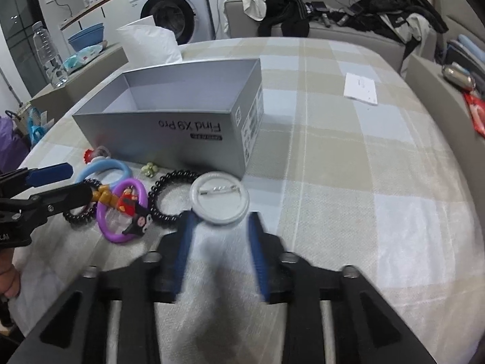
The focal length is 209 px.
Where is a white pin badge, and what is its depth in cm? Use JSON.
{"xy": [219, 199], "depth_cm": 14.9}
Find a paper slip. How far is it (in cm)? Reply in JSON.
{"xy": [360, 89], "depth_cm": 23.2}
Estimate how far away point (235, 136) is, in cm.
13.1
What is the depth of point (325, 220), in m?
0.13
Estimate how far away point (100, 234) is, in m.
0.15
